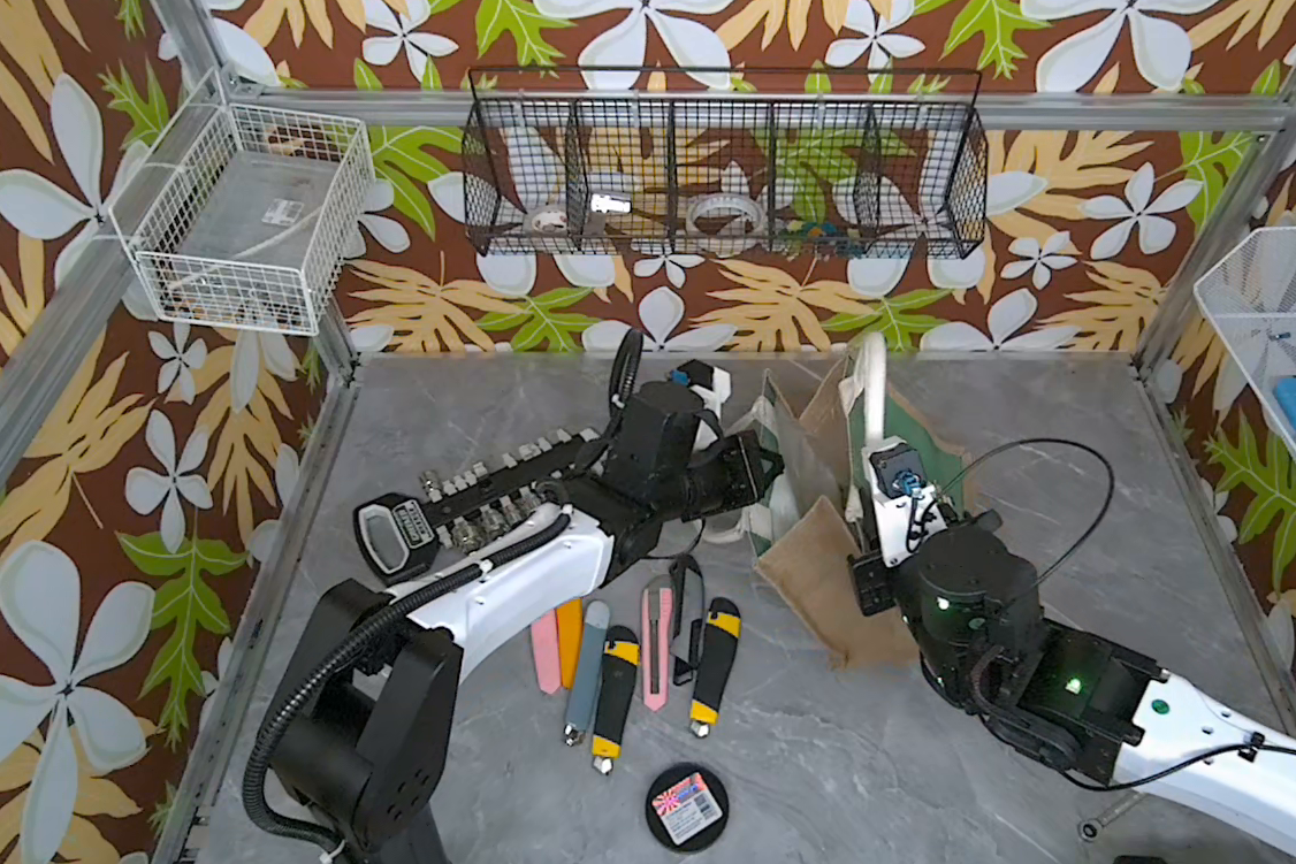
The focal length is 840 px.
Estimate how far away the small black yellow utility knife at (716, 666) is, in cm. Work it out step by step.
Physical span ≈ 14.9 cm
Edge pixels: (706, 735), (726, 597)
Apparent span = √((726 - 706)² + (735 - 597)²) = 139 px
Distance = focal length · physical span / apparent span = 840 · 14.9 / 139 = 90.0 cm
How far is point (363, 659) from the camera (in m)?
0.518
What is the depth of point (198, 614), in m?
0.922
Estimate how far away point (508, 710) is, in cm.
90.2
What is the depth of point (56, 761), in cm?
70.6
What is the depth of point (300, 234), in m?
0.844
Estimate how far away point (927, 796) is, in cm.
84.8
